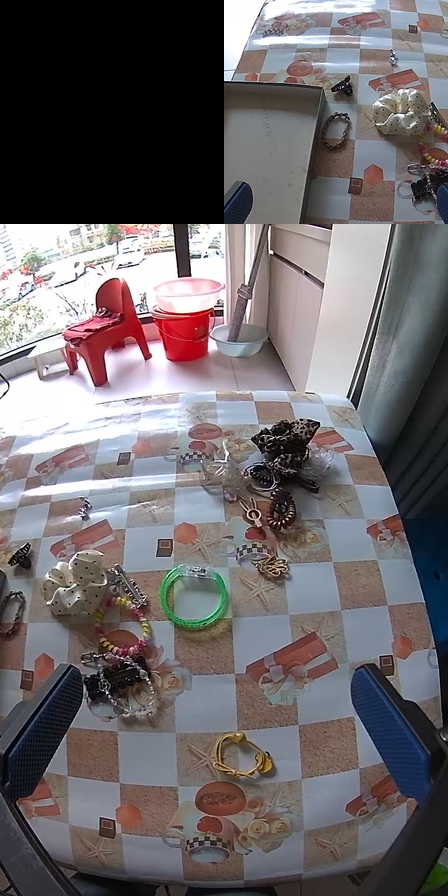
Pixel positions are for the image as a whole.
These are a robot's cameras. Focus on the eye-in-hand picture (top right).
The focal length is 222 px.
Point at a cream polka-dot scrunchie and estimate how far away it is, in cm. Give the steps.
Position in the image: (401, 111)
Opposite edges: (371, 109), (430, 113)
Apparent size = sqrt((430 - 371)^2 + (113 - 109)^2) = 59 px
Physical size: about 9.8 cm
Distance = focal length * physical size / apparent size = 222 * 9.8 / 59 = 36.9 cm
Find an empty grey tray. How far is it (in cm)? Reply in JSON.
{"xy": [255, 162], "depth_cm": 34.7}
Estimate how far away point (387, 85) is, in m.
0.397
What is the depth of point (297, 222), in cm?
30.8
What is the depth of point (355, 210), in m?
0.314
